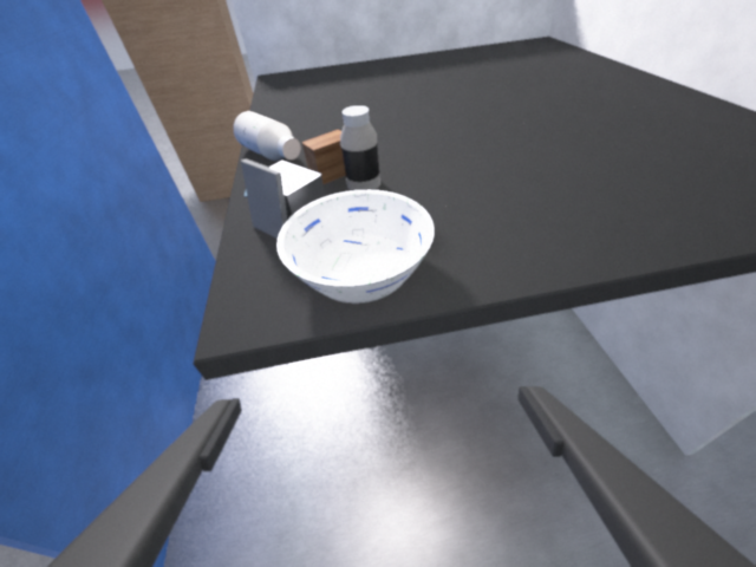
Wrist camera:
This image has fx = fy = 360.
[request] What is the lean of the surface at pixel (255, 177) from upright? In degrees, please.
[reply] 11
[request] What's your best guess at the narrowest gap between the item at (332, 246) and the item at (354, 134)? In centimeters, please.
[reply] 7.4
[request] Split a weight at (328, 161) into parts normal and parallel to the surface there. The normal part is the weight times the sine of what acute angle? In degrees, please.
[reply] 0
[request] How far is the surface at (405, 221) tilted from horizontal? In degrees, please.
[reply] 63
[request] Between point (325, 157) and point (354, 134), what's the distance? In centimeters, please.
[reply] 6.7
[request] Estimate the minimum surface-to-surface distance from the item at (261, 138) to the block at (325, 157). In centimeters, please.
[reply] 4.3
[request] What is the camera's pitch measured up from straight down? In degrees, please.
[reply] 46
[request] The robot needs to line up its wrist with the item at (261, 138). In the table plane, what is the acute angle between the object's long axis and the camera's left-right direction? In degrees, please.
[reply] 45
